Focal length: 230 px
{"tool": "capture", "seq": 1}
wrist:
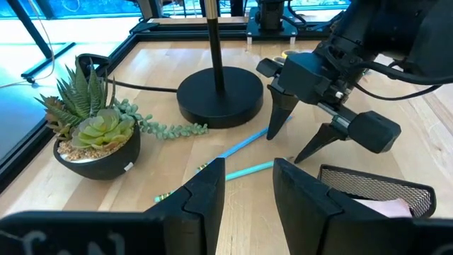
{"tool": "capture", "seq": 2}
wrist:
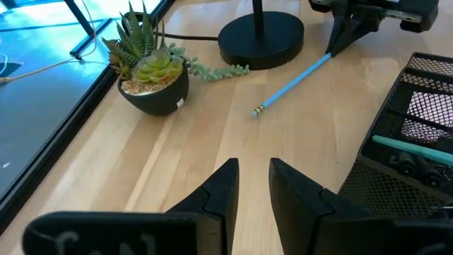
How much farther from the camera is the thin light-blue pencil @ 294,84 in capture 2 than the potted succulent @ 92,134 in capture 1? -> 3.1in.
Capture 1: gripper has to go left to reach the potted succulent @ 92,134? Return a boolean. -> True
